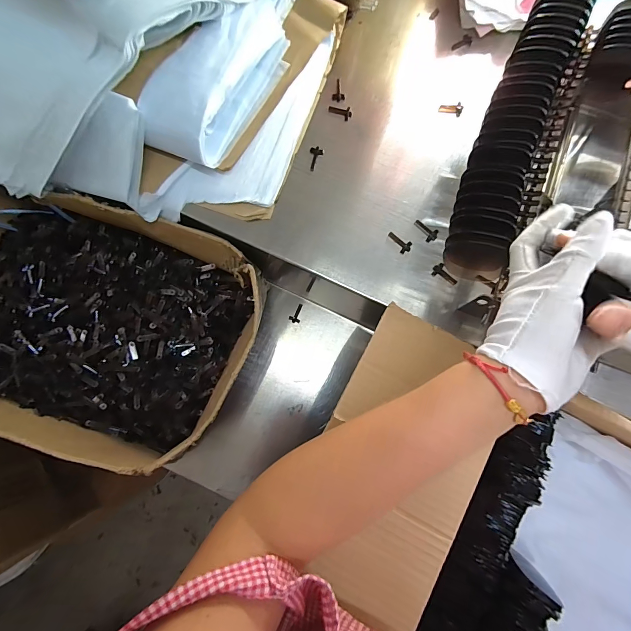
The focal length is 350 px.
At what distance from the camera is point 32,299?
0.443 metres

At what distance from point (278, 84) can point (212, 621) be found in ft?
1.621

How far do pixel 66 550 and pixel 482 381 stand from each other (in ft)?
4.909

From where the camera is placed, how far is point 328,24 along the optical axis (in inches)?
16.71

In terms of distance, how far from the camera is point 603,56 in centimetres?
40.4

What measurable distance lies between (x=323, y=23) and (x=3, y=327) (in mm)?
553

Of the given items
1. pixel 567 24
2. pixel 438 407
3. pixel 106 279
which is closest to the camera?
pixel 438 407

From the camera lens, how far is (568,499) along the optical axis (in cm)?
36.7

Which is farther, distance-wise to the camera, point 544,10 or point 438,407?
point 544,10

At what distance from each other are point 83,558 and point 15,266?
119.4 centimetres

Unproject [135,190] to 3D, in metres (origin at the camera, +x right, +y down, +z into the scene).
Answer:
(-0.198, -0.137, 0.380)

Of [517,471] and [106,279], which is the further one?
[106,279]

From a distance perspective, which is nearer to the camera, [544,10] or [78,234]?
[544,10]

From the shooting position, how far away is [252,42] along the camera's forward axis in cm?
38.6

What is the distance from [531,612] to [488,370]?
0.912 ft

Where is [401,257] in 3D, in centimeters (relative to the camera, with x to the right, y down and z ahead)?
(9.7, -6.6, 39.1)

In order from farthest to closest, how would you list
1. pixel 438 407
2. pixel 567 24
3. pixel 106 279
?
pixel 106 279 → pixel 567 24 → pixel 438 407

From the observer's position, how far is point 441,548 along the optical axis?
0.310 metres

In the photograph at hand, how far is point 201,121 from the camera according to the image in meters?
0.349

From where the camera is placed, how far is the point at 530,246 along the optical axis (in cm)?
26.8

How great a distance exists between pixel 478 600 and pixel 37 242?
0.665m

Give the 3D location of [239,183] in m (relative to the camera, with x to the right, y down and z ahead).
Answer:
(-0.087, -0.151, 0.395)

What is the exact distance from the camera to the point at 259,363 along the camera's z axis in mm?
512
